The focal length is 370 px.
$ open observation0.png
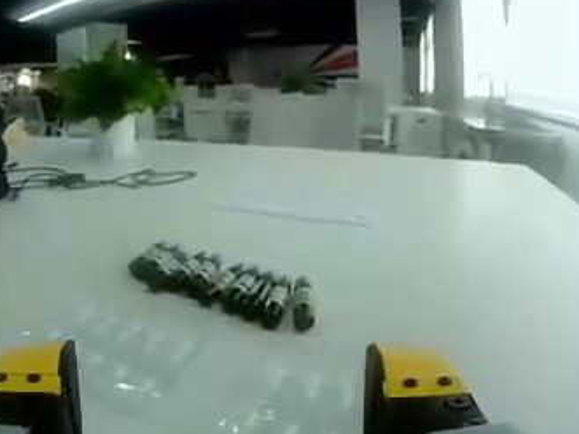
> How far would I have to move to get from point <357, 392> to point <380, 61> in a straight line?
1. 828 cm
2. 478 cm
2.
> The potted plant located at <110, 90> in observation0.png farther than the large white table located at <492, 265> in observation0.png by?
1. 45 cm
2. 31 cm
1.
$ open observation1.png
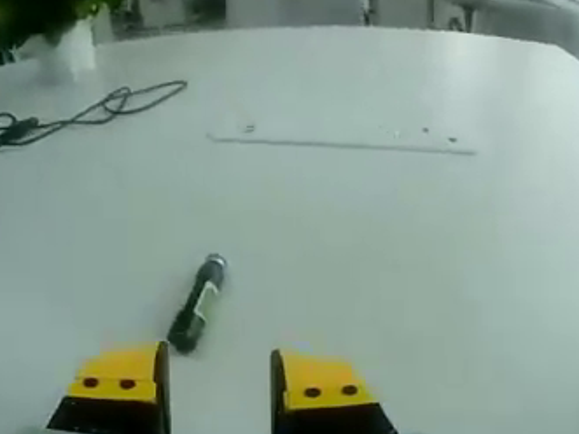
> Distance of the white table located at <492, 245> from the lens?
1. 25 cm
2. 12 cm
1.
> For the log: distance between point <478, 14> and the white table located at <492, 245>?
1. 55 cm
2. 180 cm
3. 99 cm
2.
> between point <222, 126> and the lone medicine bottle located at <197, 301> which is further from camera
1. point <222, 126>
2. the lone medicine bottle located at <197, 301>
1.
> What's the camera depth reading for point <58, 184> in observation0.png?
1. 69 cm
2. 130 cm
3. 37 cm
1.
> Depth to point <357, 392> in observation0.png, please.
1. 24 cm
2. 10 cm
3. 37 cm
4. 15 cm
1.
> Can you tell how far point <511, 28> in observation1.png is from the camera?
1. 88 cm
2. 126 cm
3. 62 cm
2.
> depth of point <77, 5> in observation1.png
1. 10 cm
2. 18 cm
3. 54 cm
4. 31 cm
3.
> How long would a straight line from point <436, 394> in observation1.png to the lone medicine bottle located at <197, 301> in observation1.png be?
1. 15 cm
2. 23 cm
1.
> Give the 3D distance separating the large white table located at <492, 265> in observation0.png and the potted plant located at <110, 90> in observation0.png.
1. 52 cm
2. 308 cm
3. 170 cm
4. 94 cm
4.
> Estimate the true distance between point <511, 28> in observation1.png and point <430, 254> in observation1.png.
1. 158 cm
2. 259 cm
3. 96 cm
1.
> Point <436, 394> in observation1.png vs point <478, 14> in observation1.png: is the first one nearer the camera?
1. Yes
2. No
1.
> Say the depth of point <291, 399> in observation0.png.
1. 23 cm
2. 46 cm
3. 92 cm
1.
